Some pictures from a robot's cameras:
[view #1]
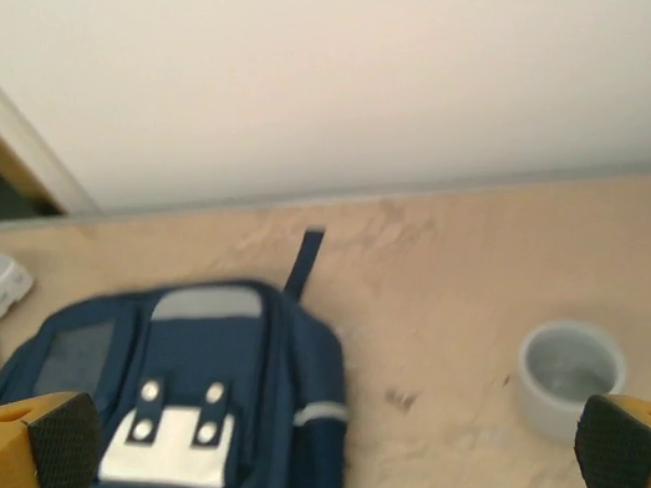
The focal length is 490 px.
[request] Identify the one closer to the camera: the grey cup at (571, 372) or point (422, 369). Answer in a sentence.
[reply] Of point (422, 369) and the grey cup at (571, 372), the one nearer the lens is the grey cup at (571, 372).
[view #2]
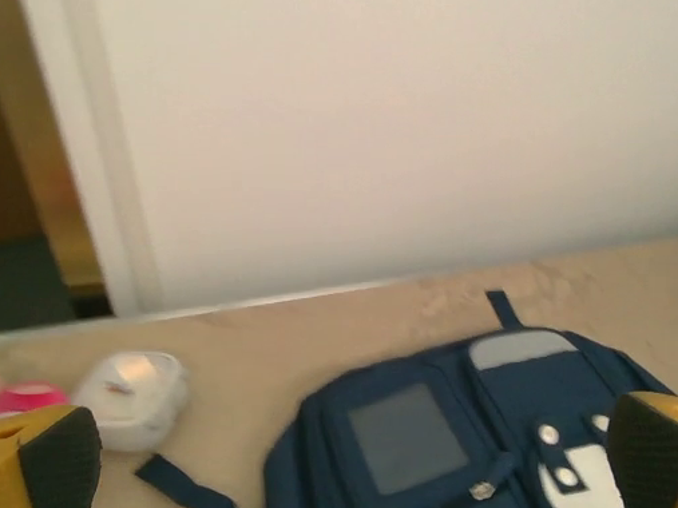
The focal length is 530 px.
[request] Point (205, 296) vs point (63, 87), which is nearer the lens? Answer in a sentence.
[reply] The nearer to the camera, of point (205, 296) and point (63, 87), is point (63, 87).
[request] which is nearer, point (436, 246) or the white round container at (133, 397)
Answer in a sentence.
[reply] In the comparison between point (436, 246) and the white round container at (133, 397), the closer to the camera is the white round container at (133, 397).
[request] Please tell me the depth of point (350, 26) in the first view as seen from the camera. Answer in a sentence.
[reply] The distance from the camera to point (350, 26) in the first view comes out to 484 mm.
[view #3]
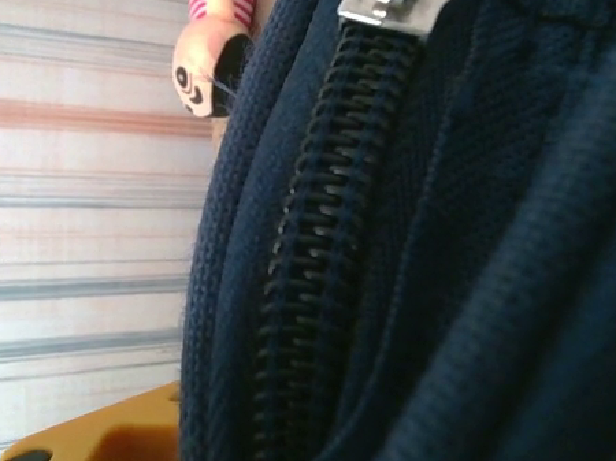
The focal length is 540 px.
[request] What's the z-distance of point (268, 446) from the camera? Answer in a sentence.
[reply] From the viewpoint of this photo, point (268, 446) is 71 mm away.
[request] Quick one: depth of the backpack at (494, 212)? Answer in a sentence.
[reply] The photo places the backpack at (494, 212) at a depth of 80 mm.
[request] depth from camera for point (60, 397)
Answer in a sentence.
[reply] Point (60, 397) is at a depth of 629 mm.
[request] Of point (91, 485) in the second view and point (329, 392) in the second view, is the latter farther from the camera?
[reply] yep
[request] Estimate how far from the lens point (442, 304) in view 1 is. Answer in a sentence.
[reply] Point (442, 304) in view 1 is at a depth of 507 mm.
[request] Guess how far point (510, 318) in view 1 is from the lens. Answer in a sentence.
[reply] Seen from the camera, point (510, 318) in view 1 lies at a depth of 478 mm.
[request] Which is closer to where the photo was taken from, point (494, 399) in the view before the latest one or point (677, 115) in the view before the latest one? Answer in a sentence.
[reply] Of point (494, 399) in the view before the latest one and point (677, 115) in the view before the latest one, nearest the camera position is point (494, 399) in the view before the latest one.
